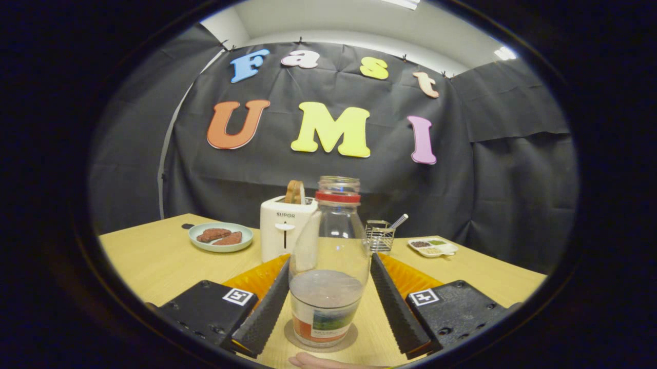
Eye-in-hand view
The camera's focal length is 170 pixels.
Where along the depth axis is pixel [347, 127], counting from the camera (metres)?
about 0.702 metres
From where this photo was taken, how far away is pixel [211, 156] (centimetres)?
about 60.1 centimetres
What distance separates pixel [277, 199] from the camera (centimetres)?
about 39.5 centimetres
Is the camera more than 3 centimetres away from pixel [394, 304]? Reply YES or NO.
YES
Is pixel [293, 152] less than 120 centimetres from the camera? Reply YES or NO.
YES
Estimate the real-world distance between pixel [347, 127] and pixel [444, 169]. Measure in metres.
about 0.577 metres
